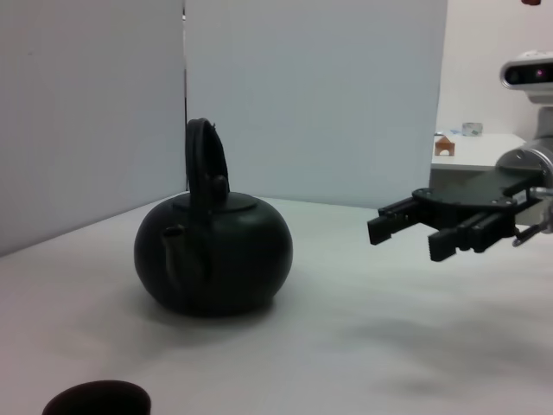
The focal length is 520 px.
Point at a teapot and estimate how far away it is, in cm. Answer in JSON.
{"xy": [213, 252], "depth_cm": 38.9}
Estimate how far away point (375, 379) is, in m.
0.341
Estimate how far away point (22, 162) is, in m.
0.574
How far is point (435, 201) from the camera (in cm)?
36.3
